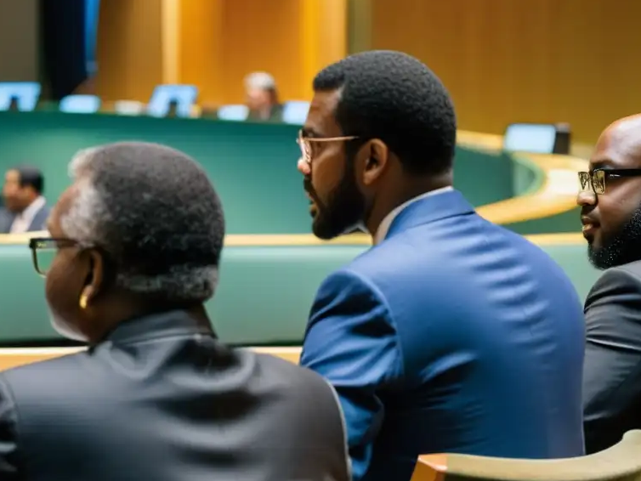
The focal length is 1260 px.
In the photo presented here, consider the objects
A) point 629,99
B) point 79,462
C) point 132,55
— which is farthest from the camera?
point 132,55

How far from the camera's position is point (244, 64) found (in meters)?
15.8

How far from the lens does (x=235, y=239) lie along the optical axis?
3761mm

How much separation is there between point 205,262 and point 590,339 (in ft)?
2.91

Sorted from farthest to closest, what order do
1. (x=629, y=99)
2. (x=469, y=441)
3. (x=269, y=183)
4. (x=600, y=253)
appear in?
(x=629, y=99) → (x=269, y=183) → (x=600, y=253) → (x=469, y=441)

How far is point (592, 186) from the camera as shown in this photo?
2.43 m

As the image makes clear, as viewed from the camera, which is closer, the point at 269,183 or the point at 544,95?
the point at 269,183

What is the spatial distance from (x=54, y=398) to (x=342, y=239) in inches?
99.6

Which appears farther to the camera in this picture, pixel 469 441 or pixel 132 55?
pixel 132 55

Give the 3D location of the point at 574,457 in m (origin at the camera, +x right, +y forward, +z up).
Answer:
(0.33, 1.64, -0.28)

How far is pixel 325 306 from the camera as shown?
5.52ft

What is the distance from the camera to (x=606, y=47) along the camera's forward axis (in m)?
12.3

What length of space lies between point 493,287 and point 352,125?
32cm

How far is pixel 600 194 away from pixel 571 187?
2801 millimetres

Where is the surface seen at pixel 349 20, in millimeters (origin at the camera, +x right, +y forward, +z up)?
(296, 12666, 2220)

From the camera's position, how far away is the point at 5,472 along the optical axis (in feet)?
4.07

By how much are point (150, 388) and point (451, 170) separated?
695 mm

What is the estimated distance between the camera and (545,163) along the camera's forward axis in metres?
6.35

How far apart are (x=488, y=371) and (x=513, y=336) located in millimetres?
62

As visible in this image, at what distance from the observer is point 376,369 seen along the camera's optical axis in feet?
5.29

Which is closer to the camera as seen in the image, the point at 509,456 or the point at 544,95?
the point at 509,456

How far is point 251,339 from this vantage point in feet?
11.5

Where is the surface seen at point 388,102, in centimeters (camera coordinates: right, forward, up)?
(10, 178, 20)
